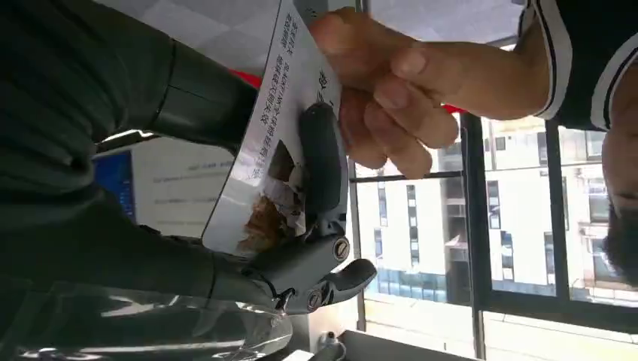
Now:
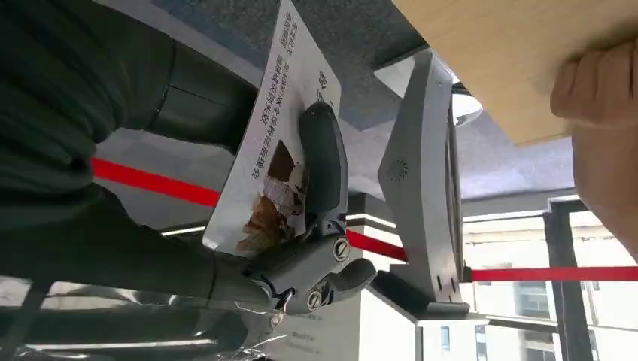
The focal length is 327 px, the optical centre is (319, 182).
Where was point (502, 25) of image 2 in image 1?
out of view
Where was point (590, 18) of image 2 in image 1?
out of view
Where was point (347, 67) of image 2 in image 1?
out of view
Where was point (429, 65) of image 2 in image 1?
out of view
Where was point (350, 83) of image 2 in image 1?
out of view
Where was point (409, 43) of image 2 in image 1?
out of view
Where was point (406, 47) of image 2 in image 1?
out of view
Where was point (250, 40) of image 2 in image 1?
out of view
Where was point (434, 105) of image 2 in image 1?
out of view
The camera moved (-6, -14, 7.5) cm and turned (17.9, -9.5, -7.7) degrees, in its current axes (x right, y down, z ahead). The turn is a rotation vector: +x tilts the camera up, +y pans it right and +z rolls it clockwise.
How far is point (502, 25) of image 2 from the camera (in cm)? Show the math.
In image 1: out of view, so can't triangulate
Depth by eye ~ 27.8 cm
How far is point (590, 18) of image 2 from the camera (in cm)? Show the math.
In image 1: out of view, so can't triangulate
Depth by eye ~ 26.6 cm
